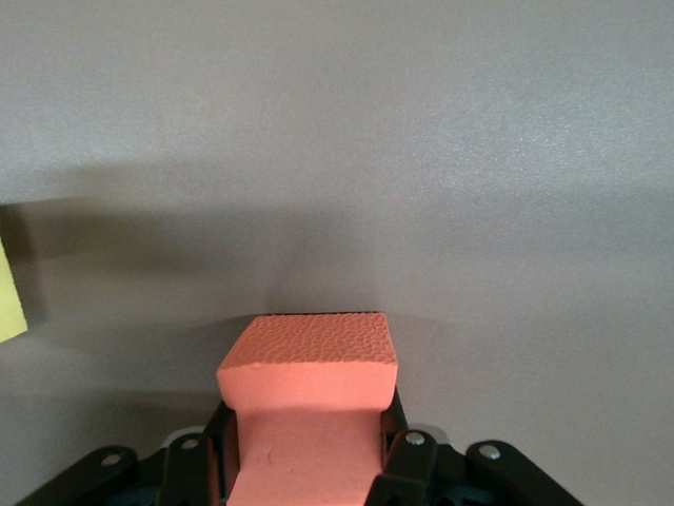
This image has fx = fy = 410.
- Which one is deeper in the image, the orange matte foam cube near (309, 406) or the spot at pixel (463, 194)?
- the spot at pixel (463, 194)
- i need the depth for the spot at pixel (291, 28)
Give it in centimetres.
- ~17.6 cm
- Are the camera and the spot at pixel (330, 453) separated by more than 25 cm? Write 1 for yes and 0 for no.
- 0
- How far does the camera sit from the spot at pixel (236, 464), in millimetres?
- ~133 mm
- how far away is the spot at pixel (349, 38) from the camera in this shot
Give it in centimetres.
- ~17.5 cm
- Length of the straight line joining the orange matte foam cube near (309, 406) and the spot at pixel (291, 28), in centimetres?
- ~15.4 cm
